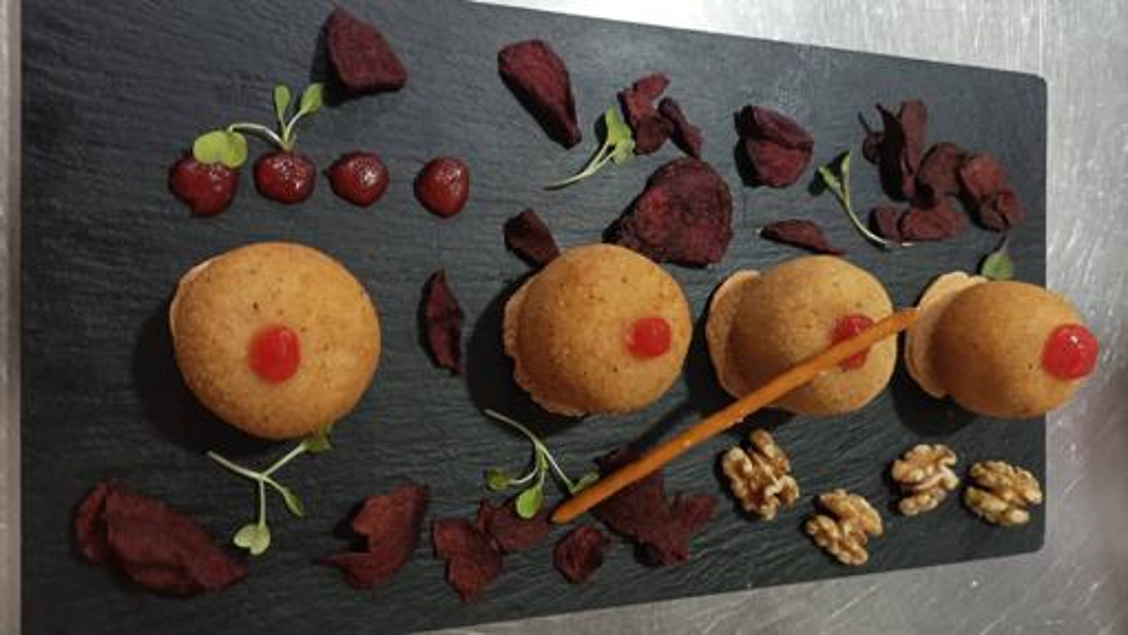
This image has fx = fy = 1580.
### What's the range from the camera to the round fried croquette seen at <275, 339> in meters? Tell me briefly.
0.383 metres, roughly.

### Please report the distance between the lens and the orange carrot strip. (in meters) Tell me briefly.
0.426 metres.

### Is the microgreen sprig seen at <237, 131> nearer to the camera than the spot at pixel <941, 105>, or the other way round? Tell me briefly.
I'd say the microgreen sprig seen at <237, 131>.

